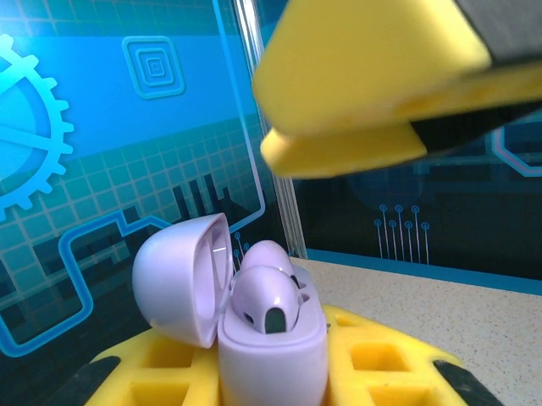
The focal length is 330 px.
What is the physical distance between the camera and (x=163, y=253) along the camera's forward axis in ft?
0.209

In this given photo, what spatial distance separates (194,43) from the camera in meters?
0.716

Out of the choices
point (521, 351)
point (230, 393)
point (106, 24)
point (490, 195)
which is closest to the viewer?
point (230, 393)

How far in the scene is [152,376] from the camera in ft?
0.200

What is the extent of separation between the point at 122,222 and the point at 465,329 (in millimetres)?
623

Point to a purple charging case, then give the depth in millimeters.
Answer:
(273,355), 56 millimeters

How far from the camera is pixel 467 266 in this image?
0.703m

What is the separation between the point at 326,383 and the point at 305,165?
7.9 centimetres

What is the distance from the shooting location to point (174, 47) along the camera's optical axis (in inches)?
26.82

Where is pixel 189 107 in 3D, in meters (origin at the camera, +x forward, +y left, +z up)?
(0.711, 0.176, 0.205)

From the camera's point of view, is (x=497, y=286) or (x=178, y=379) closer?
(x=178, y=379)

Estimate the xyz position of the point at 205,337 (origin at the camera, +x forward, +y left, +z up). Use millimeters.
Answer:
(62, 12, -26)

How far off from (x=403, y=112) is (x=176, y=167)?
2.198 ft

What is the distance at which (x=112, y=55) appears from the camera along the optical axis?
587 mm

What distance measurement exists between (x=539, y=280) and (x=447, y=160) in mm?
285

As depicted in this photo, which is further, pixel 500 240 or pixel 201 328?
pixel 500 240

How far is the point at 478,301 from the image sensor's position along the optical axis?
1.945 ft

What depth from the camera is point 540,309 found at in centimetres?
54.2
